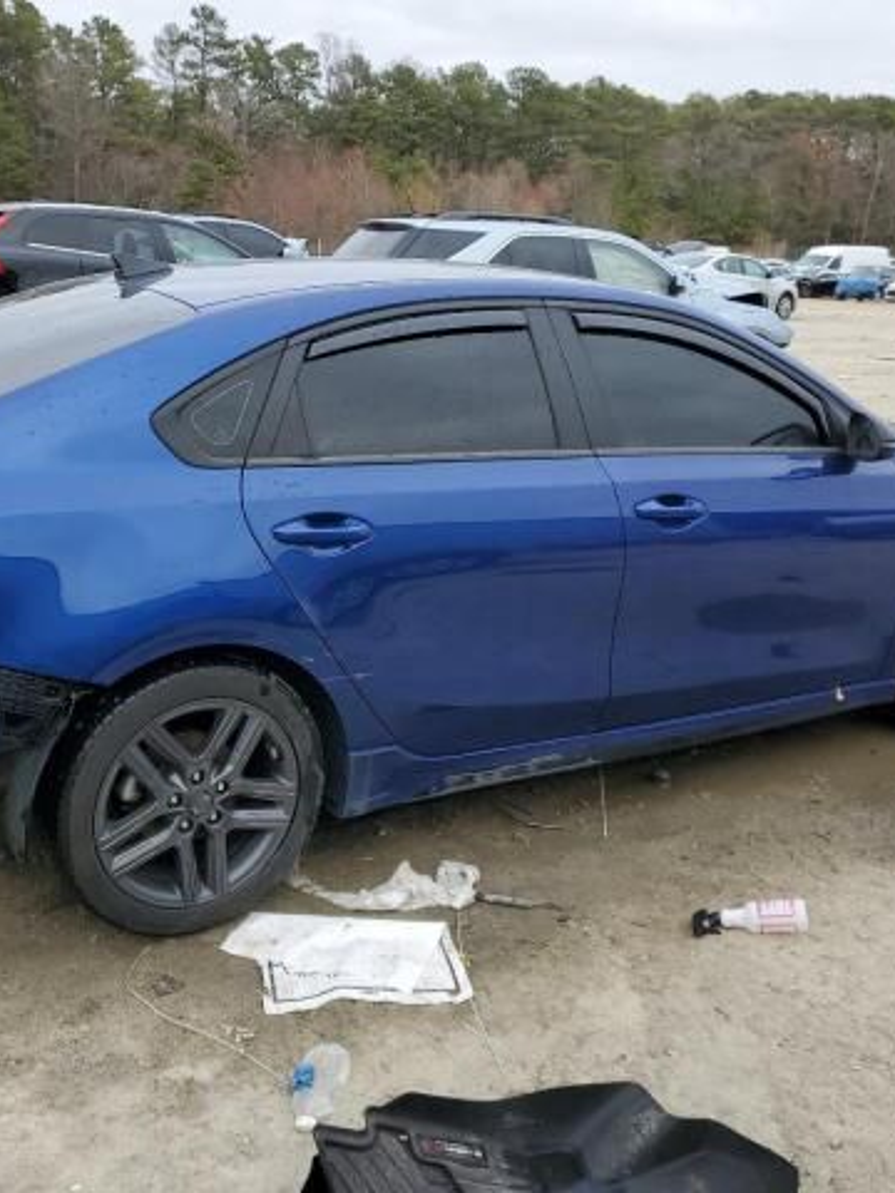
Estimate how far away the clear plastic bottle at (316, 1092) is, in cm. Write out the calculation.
Edge pixels: (336, 1043), (298, 1129)
True size ≈ 20.2 cm
Size in pixels = √((336 - 298)² + (1129 - 1043)²) = 94 px
Focal length ≈ 1270 px
Distance = focal length · true size / size in pixels = 1270 · 20.2 / 94 = 272.9 cm
